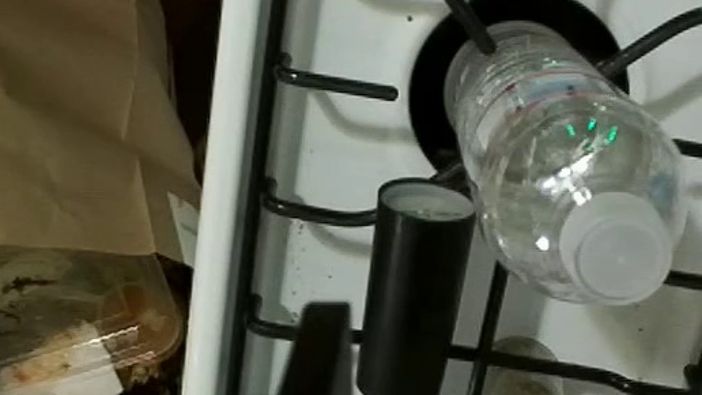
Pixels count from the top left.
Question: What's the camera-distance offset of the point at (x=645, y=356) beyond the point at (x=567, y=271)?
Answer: 8.4 inches

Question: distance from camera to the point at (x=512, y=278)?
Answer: 19.1 inches

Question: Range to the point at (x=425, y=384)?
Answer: 16.7 inches

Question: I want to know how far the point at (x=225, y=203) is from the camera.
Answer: 18.2 inches

